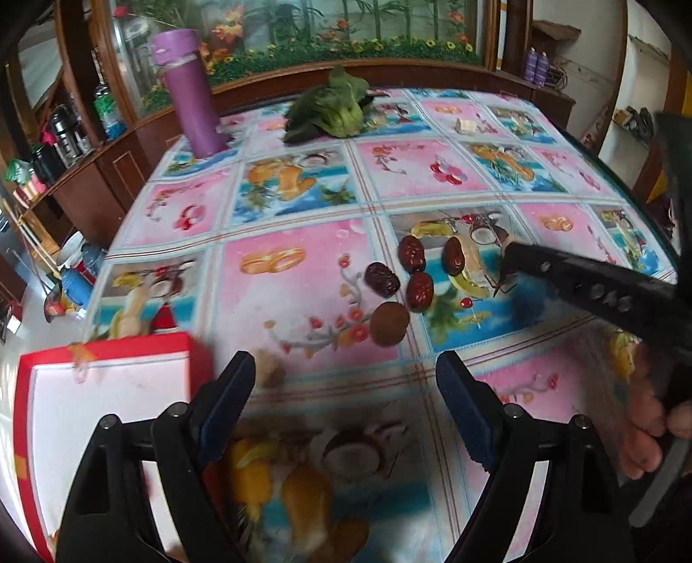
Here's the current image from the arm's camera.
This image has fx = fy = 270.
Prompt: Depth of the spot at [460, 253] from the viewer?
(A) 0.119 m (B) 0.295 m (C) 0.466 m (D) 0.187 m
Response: D

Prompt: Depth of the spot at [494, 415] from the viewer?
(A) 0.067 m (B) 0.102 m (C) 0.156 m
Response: A

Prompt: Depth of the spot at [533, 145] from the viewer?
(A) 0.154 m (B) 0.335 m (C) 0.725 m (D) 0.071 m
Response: B

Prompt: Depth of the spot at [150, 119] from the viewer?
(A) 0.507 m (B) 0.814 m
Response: B

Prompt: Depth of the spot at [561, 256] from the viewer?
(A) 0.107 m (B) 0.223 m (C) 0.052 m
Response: A

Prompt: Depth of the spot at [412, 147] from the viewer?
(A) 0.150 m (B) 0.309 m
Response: B

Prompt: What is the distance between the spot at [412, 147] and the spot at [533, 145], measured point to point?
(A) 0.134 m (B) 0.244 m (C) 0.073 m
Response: B

